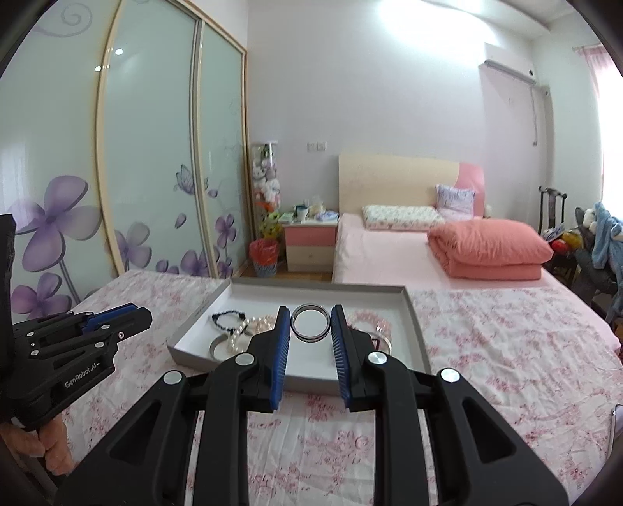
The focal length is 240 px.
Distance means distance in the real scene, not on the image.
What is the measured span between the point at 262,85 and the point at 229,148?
800 millimetres

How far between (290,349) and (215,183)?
1.676 metres

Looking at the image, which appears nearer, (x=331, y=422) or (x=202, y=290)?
(x=331, y=422)

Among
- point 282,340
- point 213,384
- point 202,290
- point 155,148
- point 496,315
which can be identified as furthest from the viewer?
point 155,148

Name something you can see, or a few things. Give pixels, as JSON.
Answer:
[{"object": "white pearl bracelet", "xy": [238, 335]}, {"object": "silver ring", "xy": [310, 322]}, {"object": "plain metal bangle", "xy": [213, 346]}]

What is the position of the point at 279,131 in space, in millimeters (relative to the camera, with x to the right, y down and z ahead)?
(-305, -1164, 2086)

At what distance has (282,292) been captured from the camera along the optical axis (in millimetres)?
429

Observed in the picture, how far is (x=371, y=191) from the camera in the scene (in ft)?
6.901

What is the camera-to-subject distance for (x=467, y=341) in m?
0.285

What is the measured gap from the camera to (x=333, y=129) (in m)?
2.021

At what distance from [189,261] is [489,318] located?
61.88 inches

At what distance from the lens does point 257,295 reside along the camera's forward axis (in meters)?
0.434

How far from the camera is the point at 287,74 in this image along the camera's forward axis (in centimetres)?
186.2

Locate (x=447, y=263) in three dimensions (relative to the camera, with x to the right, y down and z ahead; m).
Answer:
(0.732, 0.057, 1.139)

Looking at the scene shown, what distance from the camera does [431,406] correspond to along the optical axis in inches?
2.43

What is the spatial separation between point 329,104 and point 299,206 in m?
1.029

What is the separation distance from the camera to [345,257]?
4.455ft

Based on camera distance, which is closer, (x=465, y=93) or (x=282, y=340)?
(x=282, y=340)
